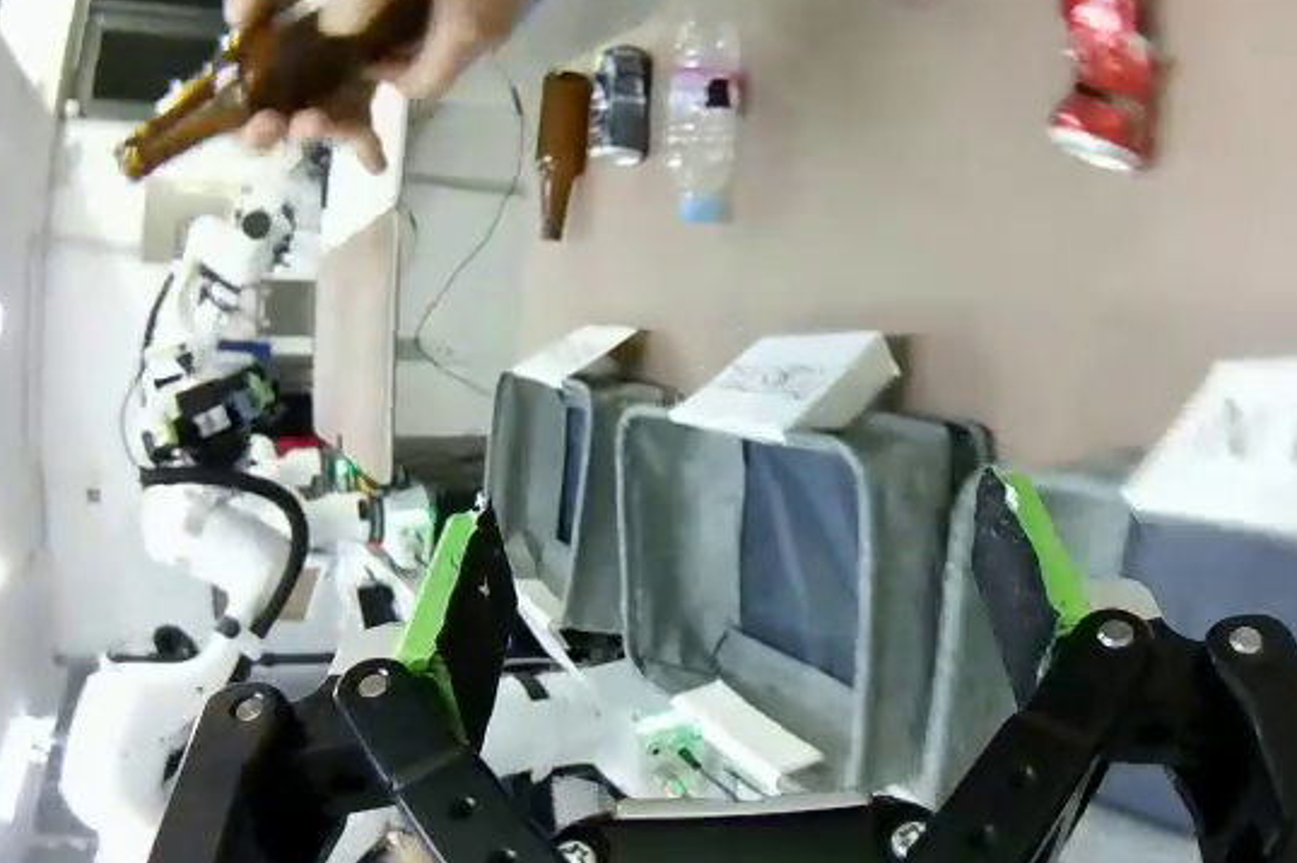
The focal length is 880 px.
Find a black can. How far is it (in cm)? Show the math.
Position in the image: (620, 85)
Edges: (618, 165), (623, 47)
Size in pixels = √((623 − 618)² + (165 − 47)²) = 118 px
Actual size ≈ 11.8 cm
Distance = focal length × actual size ÷ size in pixels = 880 × 11.8 ÷ 118 = 88.0 cm
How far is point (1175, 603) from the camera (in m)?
0.371
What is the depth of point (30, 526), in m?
3.650
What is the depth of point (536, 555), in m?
0.952
